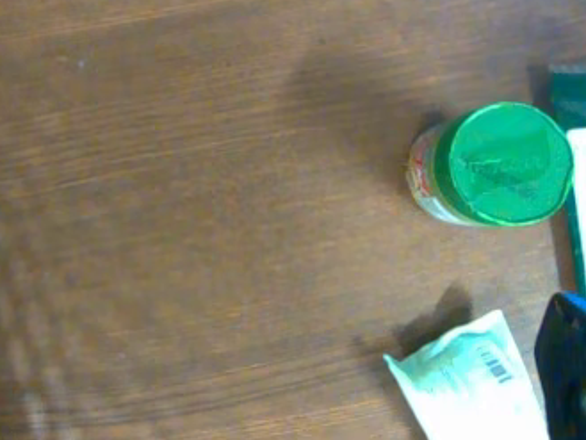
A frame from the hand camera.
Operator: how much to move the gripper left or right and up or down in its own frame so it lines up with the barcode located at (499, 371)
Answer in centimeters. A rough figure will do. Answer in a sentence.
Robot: The gripper should go 17 centimetres to the right and 20 centimetres down.
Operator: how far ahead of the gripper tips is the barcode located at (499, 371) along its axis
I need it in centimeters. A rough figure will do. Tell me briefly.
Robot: Roughly 17 centimetres ahead of the tips.
